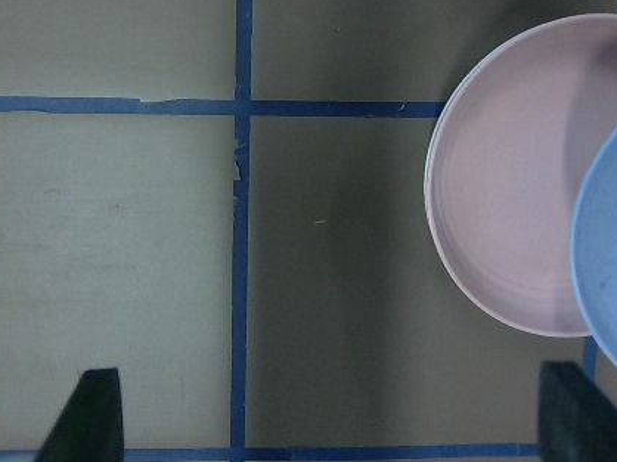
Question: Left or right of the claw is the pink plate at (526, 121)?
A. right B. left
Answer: A

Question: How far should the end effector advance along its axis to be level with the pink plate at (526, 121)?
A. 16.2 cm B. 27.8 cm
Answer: B

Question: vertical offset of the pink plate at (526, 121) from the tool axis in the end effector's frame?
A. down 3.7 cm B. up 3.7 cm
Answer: B

